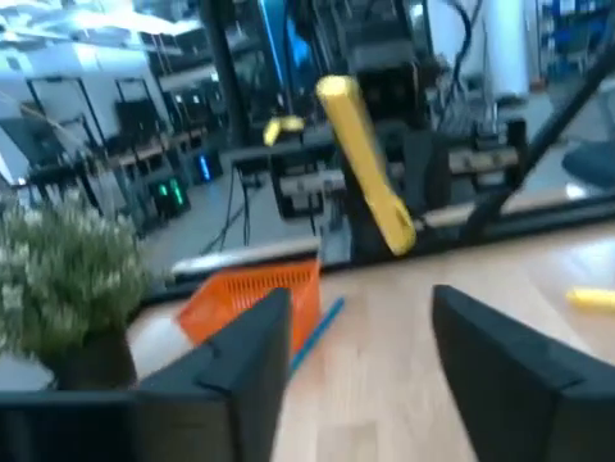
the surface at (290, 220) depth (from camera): 34.0 cm
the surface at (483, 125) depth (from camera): 29.0 cm
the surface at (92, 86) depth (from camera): 436.0 cm
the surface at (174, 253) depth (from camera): 351.4 cm
